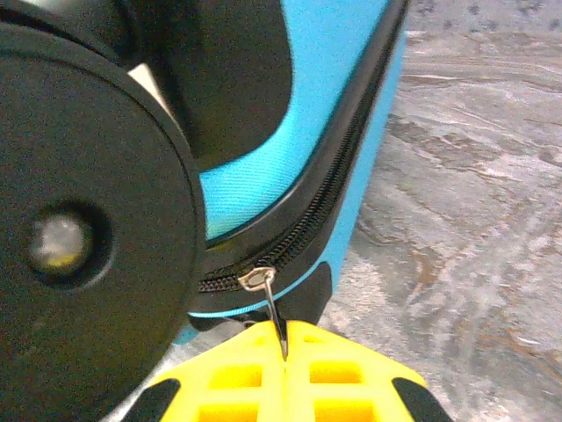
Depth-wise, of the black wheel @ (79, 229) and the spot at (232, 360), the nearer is the black wheel @ (79, 229).
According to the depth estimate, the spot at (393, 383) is 6.1 cm from the camera.
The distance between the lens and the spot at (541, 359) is 18.4 cm.
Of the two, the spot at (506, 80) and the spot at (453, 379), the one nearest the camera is the spot at (453, 379).
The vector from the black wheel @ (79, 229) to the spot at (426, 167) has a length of 28.9 cm.
